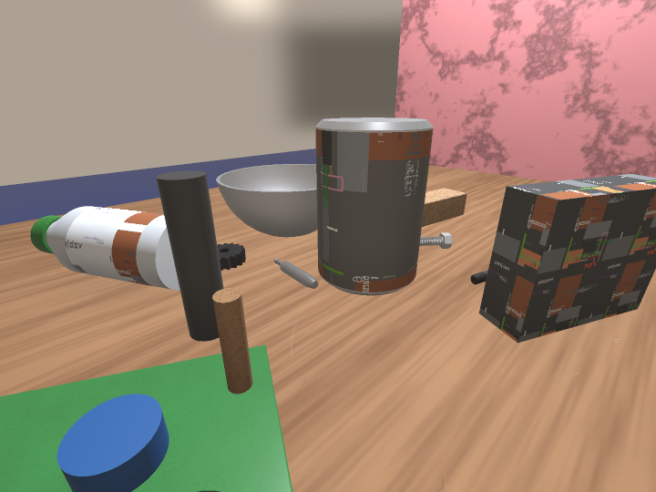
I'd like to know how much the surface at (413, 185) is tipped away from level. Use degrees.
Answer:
90
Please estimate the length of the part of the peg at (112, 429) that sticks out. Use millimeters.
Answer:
12
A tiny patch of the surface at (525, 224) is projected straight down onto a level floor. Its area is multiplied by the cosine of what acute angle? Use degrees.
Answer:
90
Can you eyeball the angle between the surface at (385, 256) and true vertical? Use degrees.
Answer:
0
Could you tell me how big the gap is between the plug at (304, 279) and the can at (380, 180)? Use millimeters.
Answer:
6
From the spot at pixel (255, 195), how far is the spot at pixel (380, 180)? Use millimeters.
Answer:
121
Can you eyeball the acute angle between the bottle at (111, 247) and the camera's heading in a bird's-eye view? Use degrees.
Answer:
73
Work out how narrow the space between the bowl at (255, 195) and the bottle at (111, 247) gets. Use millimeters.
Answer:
47
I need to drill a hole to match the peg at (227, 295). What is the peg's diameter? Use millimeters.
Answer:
10
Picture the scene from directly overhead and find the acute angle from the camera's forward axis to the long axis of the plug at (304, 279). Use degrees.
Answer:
40
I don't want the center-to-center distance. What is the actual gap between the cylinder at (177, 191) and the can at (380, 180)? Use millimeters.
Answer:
71
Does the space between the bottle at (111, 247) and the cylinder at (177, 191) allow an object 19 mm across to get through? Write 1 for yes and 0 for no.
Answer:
1
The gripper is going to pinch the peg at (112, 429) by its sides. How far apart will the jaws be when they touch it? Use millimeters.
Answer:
27
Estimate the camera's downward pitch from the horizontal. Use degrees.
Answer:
23
